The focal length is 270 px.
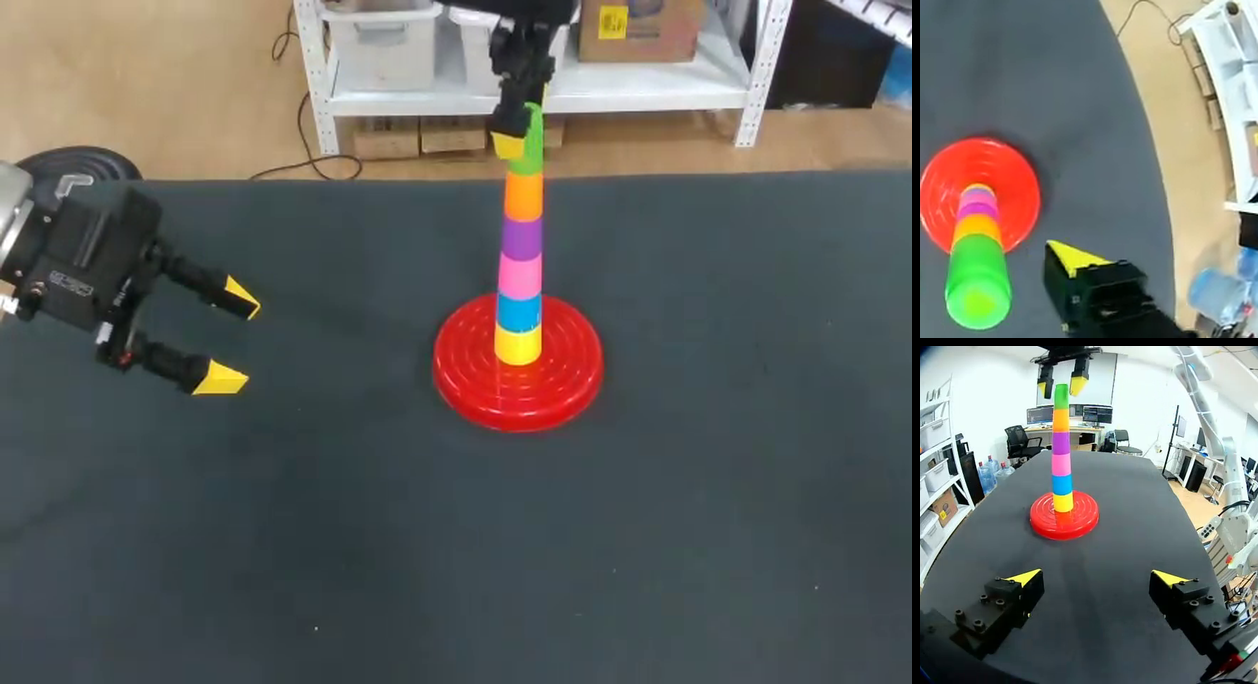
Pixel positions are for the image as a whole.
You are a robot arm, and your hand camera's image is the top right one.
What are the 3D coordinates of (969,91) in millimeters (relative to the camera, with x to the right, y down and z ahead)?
(-165, -112, 341)

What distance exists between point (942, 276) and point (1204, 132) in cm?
151.1

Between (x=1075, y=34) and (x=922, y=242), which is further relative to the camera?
(x=1075, y=34)

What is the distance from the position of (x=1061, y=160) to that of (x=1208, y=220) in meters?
1.41

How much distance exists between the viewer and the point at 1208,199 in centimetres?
150.5

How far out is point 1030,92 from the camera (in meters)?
0.37

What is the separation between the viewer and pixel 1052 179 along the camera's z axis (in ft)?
1.27

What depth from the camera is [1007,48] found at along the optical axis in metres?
0.36

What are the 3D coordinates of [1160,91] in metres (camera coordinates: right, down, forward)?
(0.404, -0.392, 1.363)

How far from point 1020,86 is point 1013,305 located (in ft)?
1.10

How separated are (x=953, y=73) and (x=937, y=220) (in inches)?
8.37

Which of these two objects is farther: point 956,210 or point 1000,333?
point 1000,333

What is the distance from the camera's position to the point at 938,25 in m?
0.32

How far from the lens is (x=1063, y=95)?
393 millimetres

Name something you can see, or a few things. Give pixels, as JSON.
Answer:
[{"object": "green plastic cylinder", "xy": [977, 285]}]

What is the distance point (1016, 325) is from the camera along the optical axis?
14.55 inches

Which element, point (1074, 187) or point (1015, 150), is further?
point (1074, 187)

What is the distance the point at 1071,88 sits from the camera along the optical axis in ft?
1.31
